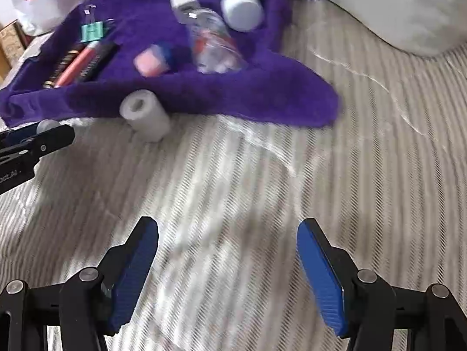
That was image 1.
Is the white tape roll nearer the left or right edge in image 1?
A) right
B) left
B

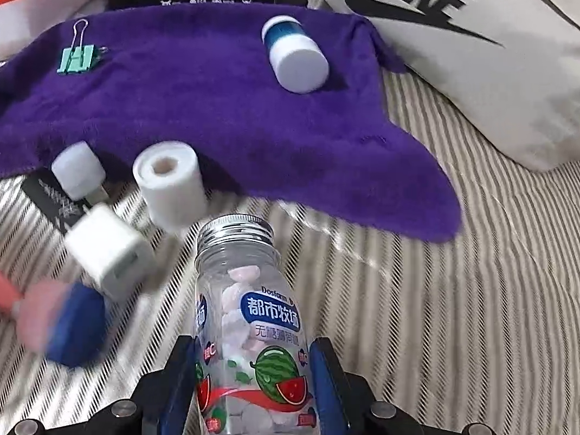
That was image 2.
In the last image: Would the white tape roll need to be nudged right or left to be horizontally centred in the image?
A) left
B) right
B

